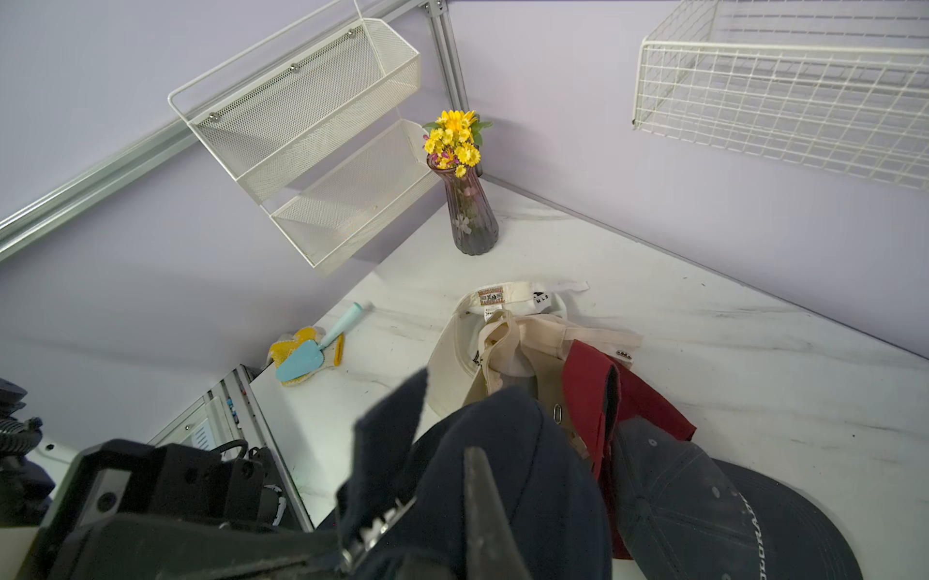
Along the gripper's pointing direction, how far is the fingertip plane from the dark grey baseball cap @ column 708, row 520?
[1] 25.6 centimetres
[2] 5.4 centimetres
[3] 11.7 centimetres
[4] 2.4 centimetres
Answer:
3
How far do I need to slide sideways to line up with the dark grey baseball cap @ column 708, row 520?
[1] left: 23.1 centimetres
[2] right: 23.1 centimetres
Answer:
2
